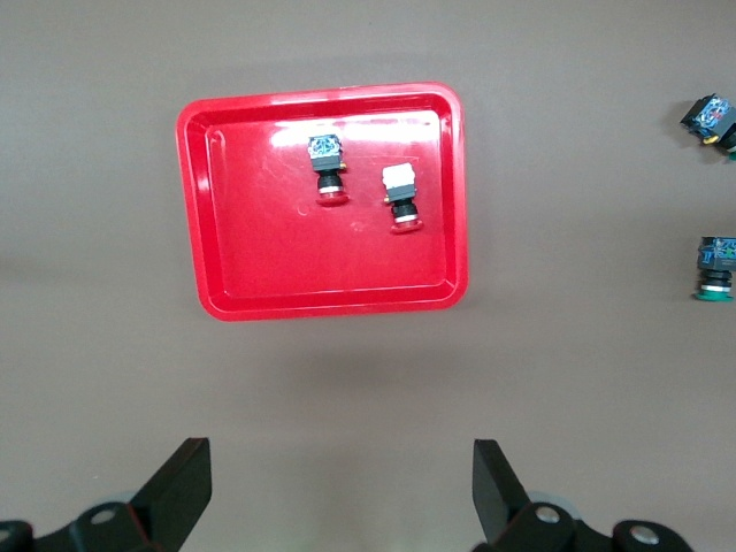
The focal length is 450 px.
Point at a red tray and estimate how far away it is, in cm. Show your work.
Pixel: (334, 305)
Endpoints: (186, 211), (466, 194)
Apparent span = √((466 - 186)² + (211 - 194)²) = 281 px
Actual span ≈ 33.3 cm
Depth = focal length · actual span / apparent span = 450 · 33.3 / 281 = 53.3 cm
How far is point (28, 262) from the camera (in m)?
0.576
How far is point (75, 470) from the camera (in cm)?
63.3
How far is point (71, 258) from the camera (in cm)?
57.4
